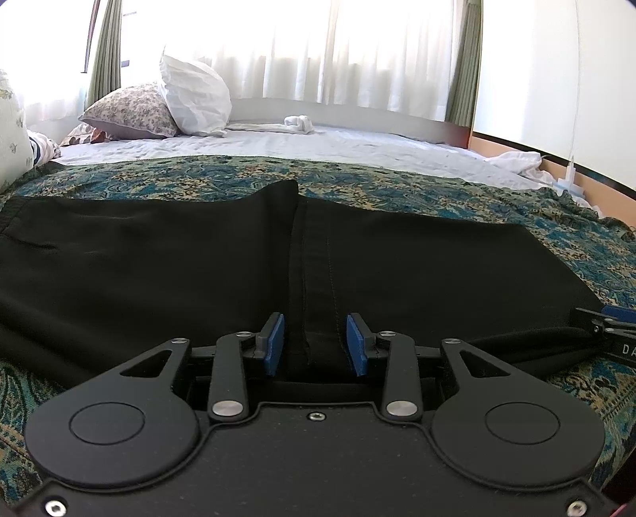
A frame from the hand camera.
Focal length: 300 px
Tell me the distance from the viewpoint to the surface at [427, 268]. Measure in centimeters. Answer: Somewhere near 21.3 cm.
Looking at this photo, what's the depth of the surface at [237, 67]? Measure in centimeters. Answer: The camera is 135.9 cm from the surface at [237, 67].
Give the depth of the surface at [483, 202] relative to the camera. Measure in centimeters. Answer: 49.2 cm or so.
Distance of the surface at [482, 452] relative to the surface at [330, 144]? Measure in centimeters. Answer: Estimated: 92.8 cm.
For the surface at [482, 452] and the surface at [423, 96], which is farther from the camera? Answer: I'd go with the surface at [423, 96].
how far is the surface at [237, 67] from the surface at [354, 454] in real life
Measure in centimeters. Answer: It comes to 172.6 cm.
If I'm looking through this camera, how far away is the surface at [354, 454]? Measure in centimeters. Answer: It's 4.7 cm away.
